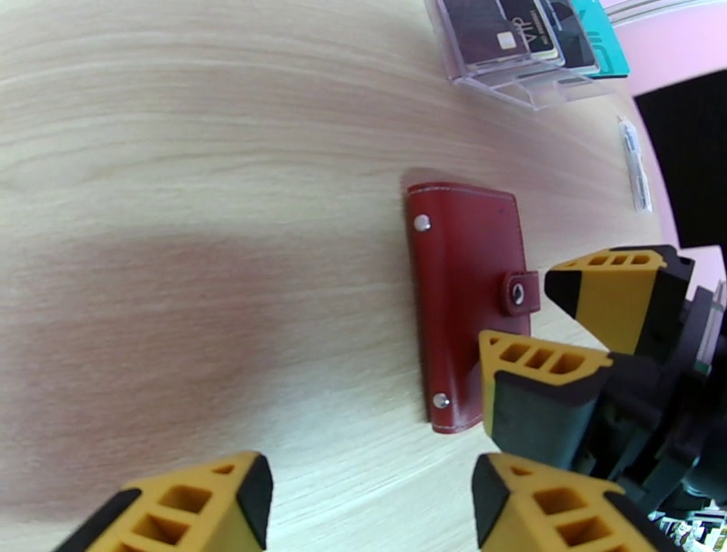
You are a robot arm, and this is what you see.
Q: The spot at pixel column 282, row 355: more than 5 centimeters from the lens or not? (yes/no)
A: Yes.
